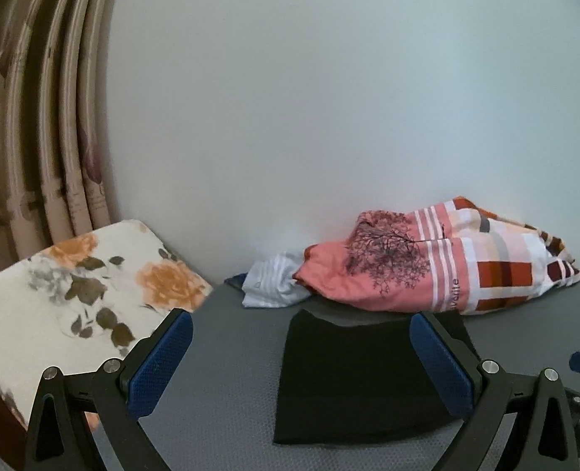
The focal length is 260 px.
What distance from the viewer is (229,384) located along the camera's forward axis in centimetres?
34.9

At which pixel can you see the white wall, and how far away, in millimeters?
(341,99), 520 millimeters

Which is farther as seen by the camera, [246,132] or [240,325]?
[246,132]

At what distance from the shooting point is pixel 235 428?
272mm

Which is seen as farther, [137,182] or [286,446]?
[137,182]

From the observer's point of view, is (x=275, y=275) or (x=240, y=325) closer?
(x=240, y=325)

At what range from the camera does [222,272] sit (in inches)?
29.08

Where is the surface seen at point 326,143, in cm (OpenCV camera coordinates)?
(8.2, -21.1, 56.2)

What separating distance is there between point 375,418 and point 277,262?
388 mm

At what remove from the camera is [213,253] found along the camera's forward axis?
72.5cm

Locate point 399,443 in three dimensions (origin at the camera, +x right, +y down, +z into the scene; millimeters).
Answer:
(133, 259, 219)

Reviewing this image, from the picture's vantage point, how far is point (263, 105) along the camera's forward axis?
1.844ft

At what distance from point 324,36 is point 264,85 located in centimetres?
19.3

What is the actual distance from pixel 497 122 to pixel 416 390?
623 mm

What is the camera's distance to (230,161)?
0.626 metres

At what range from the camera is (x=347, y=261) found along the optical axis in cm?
52.5

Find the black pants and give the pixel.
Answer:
(366, 379)

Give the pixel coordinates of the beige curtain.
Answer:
(49, 120)

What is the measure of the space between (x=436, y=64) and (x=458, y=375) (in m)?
0.651

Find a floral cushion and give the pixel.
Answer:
[69,295]

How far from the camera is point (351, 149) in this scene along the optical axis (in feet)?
1.820

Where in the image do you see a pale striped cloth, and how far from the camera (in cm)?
[274,283], 53.9 cm
